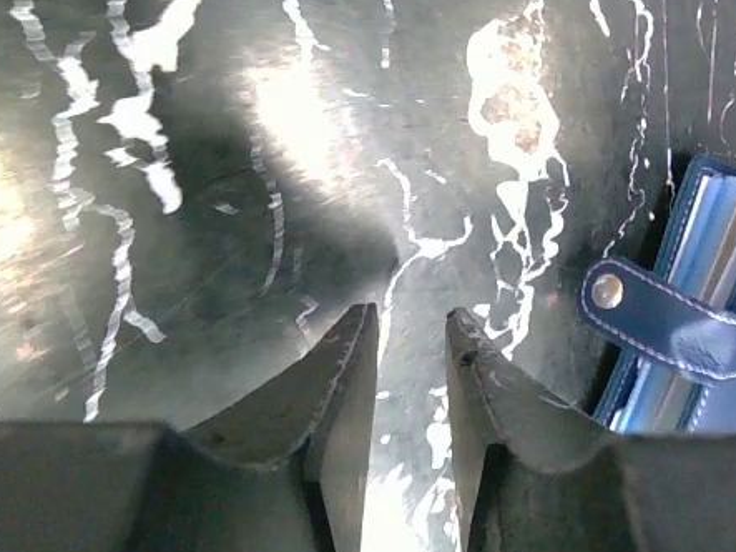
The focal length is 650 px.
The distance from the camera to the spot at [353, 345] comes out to 120 mm.
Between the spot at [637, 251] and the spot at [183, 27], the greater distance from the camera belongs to the spot at [637, 251].
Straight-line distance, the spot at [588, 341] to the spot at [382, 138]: 94 mm.
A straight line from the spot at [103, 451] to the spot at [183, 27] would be 125 mm long.
